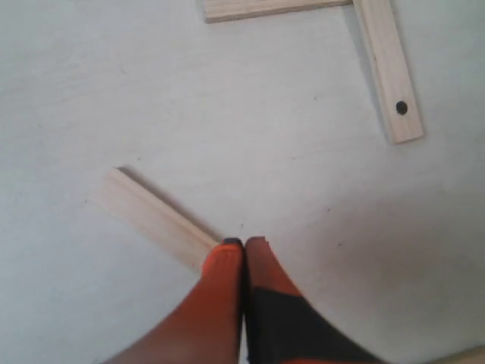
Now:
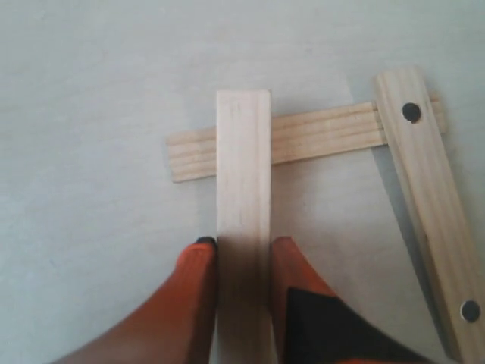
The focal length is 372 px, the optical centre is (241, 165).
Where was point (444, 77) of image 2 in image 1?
out of view
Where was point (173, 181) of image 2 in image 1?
[206, 20]
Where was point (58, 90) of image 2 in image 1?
out of view
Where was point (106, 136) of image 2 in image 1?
out of view
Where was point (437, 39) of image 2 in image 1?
out of view
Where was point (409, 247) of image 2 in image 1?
[365, 72]
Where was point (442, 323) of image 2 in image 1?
[385, 116]
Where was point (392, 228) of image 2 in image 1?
[355, 60]
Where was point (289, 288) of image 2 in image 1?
on the gripper
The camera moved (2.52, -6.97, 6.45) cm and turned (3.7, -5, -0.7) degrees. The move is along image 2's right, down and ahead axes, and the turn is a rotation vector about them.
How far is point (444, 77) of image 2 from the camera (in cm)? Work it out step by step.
Same point in image 1: out of view, so can't triangulate
Depth ≈ 16.3 cm
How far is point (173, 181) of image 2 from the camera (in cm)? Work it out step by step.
Same point in image 1: (206, 20)
Lens distortion: small
With the camera's turn undone = (206, 20) rotated by (-3.7, 5, 0.7) degrees = (241, 47)
Disparity in y = 47 - 181 = -134 px
Pixels from centre = 47 - 165 = -118 px
Depth = (focal length * move down - pixels from centre * move ahead) / disparity = (372 * (-6.97) - (-118) * 6.45) / (-134) = (-2592.84 - (-761.1)) / (-134) = -1831.74 / (-134) = 13.7 cm
